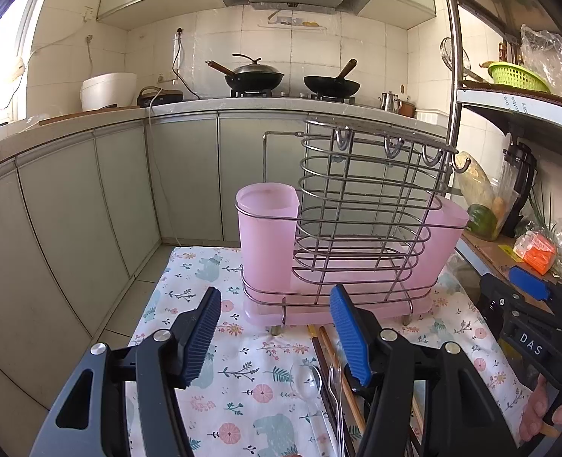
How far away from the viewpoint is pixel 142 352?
5.9 centimetres

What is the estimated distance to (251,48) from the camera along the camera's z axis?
118.3cm

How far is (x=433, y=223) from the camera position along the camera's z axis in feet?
0.75

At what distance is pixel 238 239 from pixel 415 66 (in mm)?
1635

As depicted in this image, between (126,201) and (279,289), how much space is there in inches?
36.03

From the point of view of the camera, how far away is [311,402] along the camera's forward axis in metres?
0.19

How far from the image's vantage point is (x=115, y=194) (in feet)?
2.51

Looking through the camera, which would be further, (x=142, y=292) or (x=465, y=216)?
(x=142, y=292)

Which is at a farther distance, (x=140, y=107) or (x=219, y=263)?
(x=140, y=107)

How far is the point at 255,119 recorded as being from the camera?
3.023 feet

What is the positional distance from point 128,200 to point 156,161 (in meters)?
0.25

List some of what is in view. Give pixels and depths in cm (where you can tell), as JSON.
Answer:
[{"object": "clear plastic spoon", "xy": [307, 381]}, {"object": "floral cloth", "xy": [244, 388], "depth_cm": 20.0}, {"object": "wire utensil rack", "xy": [365, 223]}]

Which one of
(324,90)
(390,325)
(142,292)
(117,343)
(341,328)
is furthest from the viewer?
(324,90)

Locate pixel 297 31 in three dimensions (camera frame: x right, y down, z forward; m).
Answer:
(0.121, -1.298, 1.121)

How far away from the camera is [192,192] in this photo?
3.551 feet

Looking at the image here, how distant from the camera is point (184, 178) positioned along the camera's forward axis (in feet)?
3.43

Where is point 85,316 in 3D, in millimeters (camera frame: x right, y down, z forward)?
(-687, 310, 559)

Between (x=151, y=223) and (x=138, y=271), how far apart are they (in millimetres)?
264
